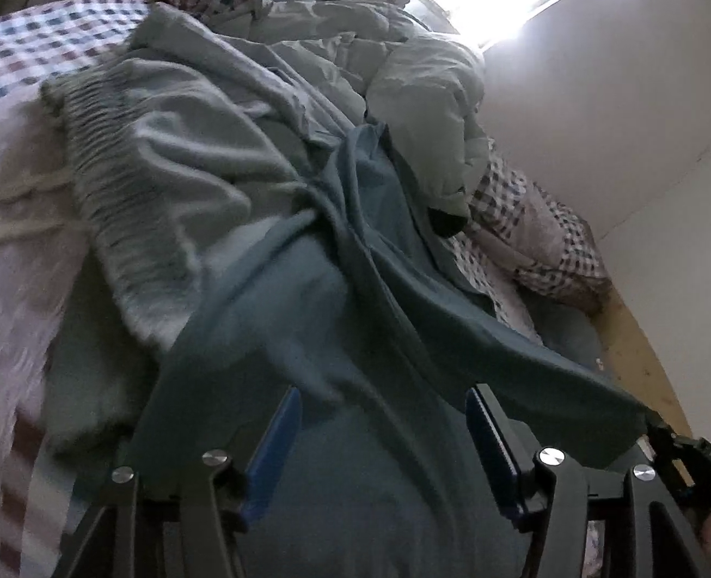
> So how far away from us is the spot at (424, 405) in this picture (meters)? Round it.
0.29 m
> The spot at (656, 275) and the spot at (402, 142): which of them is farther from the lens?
the spot at (656, 275)
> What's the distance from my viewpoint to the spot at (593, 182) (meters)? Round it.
1.23 m
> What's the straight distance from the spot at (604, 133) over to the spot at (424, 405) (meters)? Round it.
1.53 m
